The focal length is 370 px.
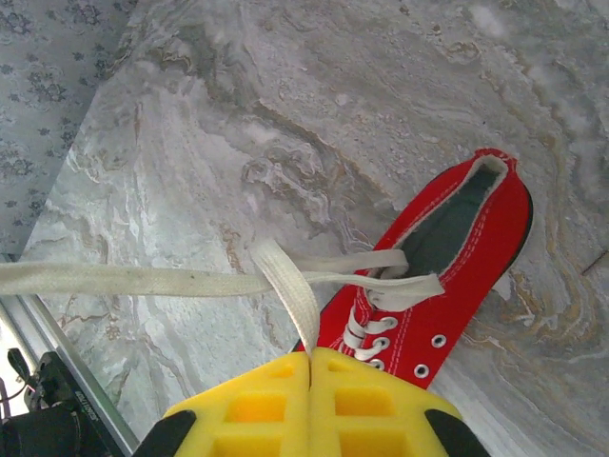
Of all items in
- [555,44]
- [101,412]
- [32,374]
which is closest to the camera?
[555,44]

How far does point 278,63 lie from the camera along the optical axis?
0.344 metres

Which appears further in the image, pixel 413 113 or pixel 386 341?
pixel 413 113

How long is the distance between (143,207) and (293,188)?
0.627 feet

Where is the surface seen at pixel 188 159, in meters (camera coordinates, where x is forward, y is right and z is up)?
(0.381, -0.120, 0.071)

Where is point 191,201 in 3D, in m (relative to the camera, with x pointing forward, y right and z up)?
(0.369, -0.113, 0.027)

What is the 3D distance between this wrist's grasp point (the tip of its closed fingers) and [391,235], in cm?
13.6

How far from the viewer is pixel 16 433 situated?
1.090 feet

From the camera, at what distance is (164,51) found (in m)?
0.433

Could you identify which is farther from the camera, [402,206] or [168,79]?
[168,79]

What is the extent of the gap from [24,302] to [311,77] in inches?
18.85

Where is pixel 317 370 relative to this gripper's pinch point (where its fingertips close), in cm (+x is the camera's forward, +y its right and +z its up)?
(-1.4, 0.1, 0.5)

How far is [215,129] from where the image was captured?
1.213 ft

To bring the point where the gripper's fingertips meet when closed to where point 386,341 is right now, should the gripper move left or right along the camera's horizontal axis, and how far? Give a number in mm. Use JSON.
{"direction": "right", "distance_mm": 43}

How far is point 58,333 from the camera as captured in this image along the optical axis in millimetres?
443

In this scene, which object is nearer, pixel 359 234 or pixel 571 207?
pixel 571 207

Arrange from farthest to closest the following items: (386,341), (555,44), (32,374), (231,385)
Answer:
(32,374) → (555,44) → (386,341) → (231,385)

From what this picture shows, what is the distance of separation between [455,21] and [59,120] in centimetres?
53.2

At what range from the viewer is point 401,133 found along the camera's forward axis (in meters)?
0.274

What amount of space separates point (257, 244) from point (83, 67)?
41.6cm

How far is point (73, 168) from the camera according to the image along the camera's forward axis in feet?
1.597

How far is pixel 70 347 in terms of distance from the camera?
0.426 m

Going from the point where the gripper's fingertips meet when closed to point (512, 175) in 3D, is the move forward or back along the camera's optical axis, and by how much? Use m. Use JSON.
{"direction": "forward", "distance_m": 0.082}

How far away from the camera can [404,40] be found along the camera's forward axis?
0.285 metres

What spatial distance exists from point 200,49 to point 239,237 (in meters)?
0.221

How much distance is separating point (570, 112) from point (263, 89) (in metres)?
0.244

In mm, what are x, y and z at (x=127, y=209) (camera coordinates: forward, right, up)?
(417, -201, 21)
